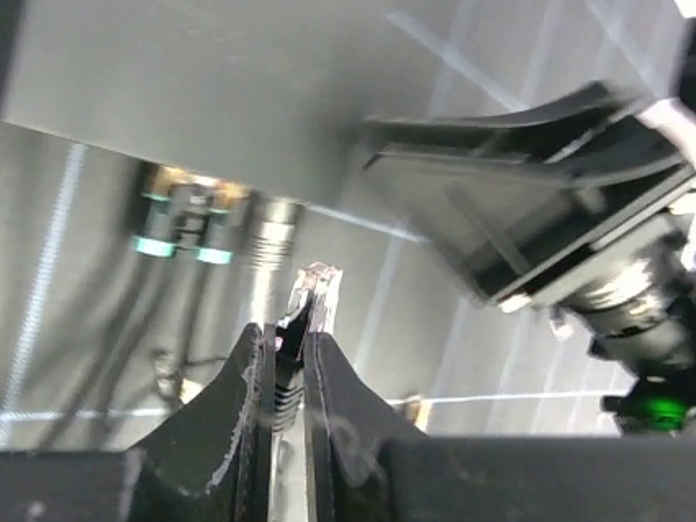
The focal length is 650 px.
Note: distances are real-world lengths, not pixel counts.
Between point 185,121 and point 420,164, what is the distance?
9.8 centimetres

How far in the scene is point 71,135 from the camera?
0.198 metres

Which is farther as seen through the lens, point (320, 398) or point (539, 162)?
point (539, 162)

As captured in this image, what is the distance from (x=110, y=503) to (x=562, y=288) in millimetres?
279

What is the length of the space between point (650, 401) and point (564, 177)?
0.488 ft

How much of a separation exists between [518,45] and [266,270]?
261mm

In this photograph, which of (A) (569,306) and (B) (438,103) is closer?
(A) (569,306)

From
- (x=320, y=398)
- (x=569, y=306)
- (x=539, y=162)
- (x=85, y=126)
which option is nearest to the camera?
(x=320, y=398)

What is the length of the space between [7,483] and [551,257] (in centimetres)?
26.6

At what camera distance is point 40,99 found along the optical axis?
18.7 centimetres

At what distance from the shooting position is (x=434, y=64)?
1.231ft

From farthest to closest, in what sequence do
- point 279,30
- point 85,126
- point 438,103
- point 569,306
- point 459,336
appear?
point 459,336, point 438,103, point 569,306, point 279,30, point 85,126

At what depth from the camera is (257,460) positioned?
0.250 ft

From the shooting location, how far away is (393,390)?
430mm

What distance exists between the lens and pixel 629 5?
0.562 metres

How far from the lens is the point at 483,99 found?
16.70 inches

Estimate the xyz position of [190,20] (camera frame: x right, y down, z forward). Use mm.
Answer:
(-55, -84, 219)

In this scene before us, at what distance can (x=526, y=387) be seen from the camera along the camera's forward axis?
60.4cm

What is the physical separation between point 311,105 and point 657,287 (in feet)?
0.591

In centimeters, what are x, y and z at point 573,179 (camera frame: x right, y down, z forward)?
(8.9, -3.2, 25.9)

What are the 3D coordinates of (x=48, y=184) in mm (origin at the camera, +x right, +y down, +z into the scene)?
(-106, -27, 221)

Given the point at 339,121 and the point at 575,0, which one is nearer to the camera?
the point at 339,121

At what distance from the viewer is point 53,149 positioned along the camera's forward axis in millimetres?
219
